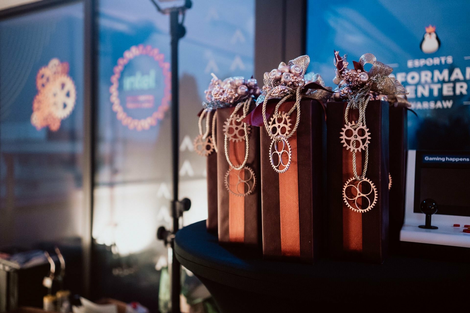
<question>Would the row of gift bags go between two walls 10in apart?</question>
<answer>No.</answer>
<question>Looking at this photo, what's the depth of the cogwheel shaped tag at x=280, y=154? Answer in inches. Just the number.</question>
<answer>41.4</answer>
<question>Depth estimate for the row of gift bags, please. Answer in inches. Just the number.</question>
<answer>40.5</answer>
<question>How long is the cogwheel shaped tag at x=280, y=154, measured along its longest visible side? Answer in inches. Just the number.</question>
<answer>3.4</answer>
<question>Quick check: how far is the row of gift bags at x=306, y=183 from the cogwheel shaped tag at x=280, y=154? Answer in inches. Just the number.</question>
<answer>3.5</answer>
